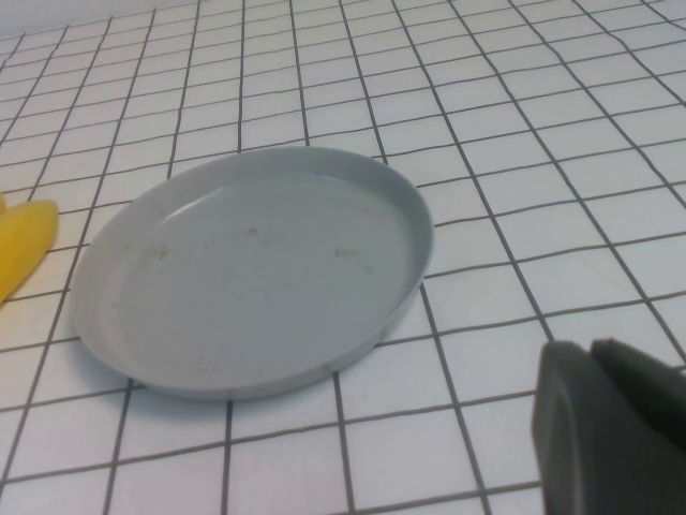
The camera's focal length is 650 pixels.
- Work out how far the grey plate @ <252, 279> is from the camera's viewpoint.
- That's 35 cm.
- What's the camera's distance to the spot at <483, 19>?
- The spot at <483, 19> sits about 58 cm away.
- Assess if the spot at <298, 67> is at a larger distance from the camera than the spot at <38, 188>.
- Yes.
- Work out how far the spot at <666, 204> is from the camera's viewpoint.
- About 35 cm.
- Quick one: the spot at <458, 203> nearer the lens than the spot at <15, 186>?
- Yes.
- Using depth, how far is the grey plate @ <252, 279> from the spot at <458, 203>?
- Looks like 13 cm.
- Checking: how far is the spot at <364, 362> from the spot at <298, 67>?
- roughly 34 cm
- What's the z-distance of the spot at <364, 362> from the camera?
- Roughly 30 cm from the viewpoint.
